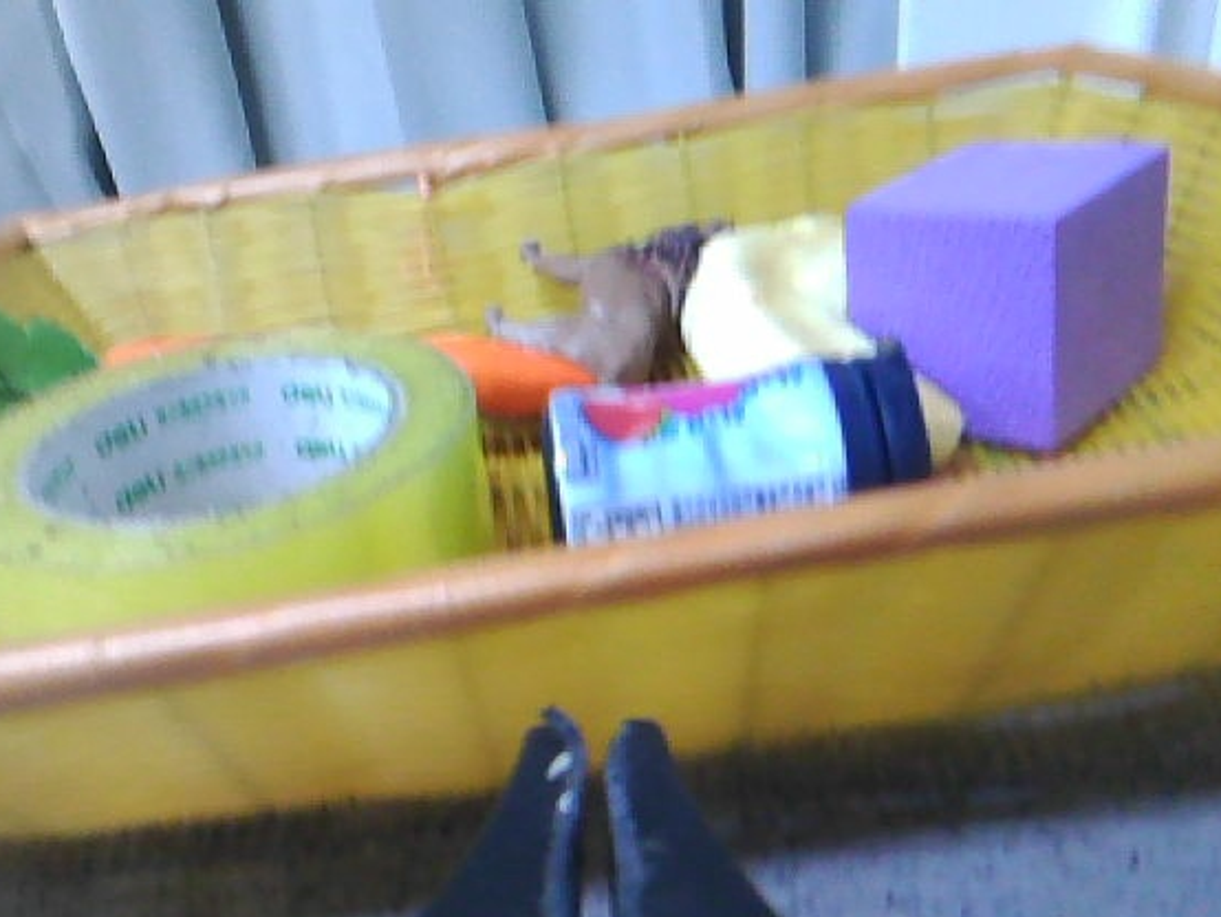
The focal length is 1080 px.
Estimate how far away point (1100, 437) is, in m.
0.286
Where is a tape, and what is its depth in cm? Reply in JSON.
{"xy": [276, 464], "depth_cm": 28.1}
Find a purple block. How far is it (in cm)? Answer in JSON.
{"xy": [1010, 259], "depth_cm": 26.0}
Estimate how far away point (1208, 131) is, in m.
0.312
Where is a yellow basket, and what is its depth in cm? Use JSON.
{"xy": [1001, 585], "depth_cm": 15.6}
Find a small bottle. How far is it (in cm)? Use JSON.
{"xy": [644, 461], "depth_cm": 22.2}
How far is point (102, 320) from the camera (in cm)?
39.1
